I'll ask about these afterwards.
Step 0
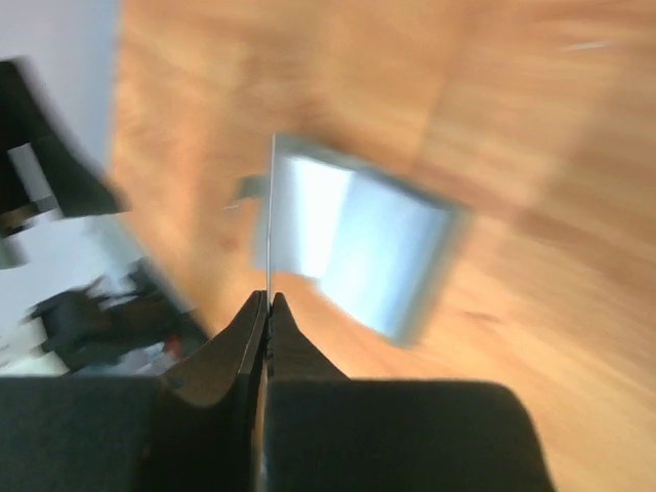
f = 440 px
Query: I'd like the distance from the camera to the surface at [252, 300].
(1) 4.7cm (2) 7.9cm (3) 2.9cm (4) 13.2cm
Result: 4
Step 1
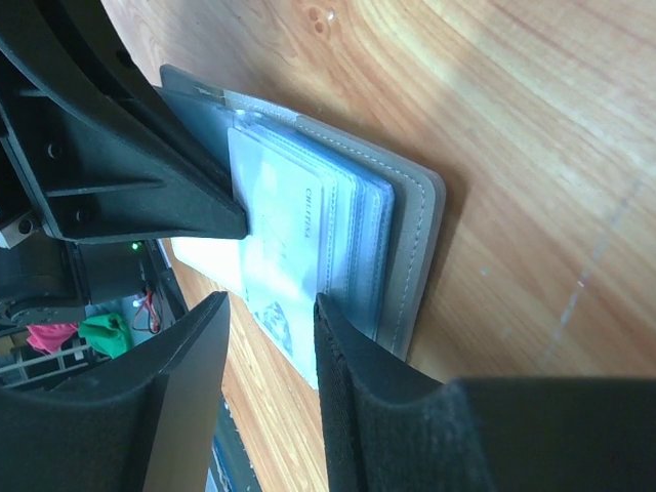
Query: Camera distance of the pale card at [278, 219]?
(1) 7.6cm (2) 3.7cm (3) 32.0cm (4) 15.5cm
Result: 4
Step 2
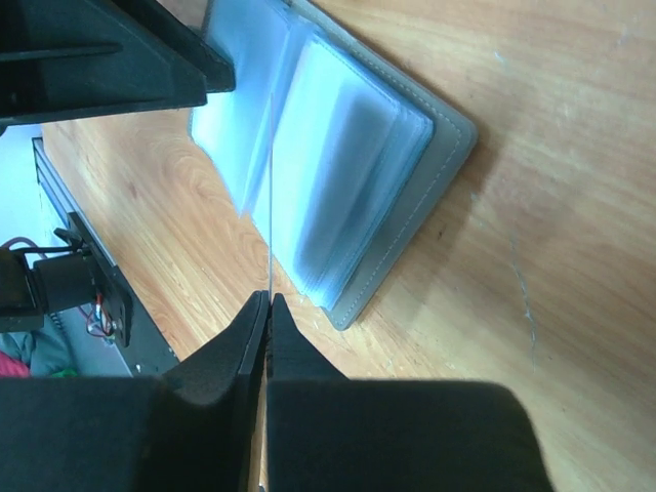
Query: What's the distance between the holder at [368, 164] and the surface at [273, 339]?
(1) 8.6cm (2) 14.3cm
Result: 1
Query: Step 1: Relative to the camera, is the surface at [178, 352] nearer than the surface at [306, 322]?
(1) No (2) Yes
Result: 2
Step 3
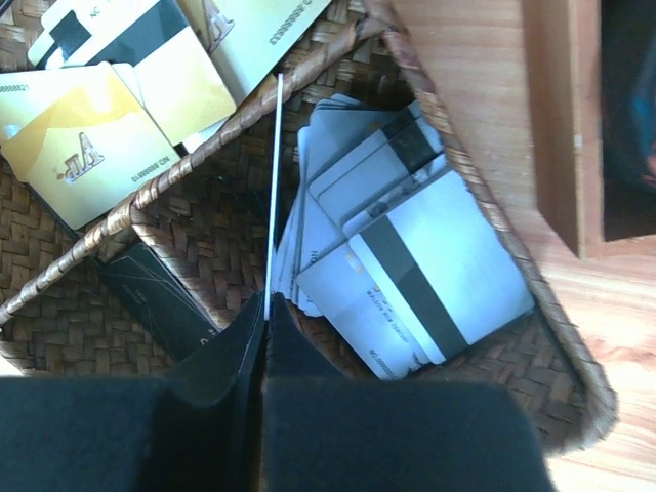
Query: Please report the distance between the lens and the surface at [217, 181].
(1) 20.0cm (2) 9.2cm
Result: 1
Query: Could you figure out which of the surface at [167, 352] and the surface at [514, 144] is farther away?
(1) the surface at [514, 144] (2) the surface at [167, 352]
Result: 2
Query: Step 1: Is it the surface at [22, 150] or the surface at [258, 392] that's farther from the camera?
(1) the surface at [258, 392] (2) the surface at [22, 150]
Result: 1
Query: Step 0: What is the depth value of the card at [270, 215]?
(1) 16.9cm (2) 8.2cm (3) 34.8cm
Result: 3
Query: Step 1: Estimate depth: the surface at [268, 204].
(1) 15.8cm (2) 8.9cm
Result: 1
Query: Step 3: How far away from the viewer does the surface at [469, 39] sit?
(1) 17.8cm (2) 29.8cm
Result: 1
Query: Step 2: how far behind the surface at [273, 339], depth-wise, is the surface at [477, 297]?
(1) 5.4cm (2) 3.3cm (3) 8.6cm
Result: 1
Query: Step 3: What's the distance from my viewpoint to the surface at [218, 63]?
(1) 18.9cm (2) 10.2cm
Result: 1
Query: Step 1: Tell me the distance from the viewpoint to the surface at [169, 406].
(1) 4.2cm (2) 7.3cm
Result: 2
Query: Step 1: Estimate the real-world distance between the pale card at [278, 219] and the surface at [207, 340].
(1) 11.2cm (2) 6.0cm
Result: 2
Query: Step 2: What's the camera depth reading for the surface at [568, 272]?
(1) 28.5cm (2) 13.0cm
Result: 2
